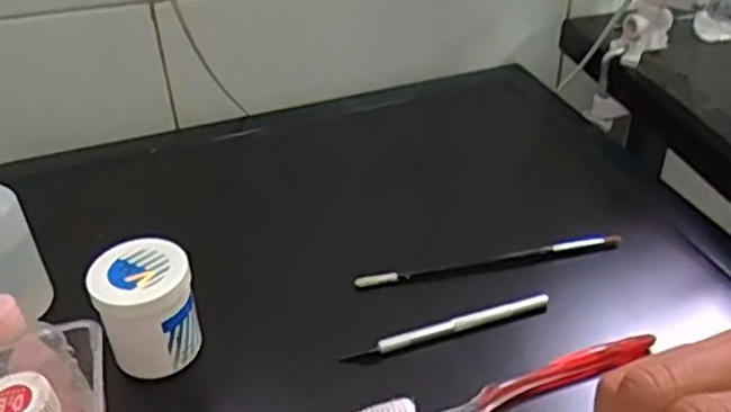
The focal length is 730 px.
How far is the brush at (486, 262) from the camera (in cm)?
51.0
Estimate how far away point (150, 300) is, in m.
0.408
